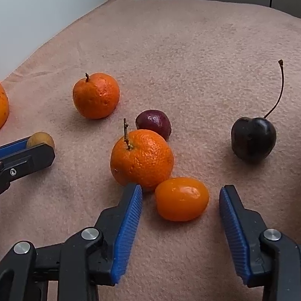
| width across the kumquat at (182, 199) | 2.8 cm. |
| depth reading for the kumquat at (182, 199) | 11.3 cm. |
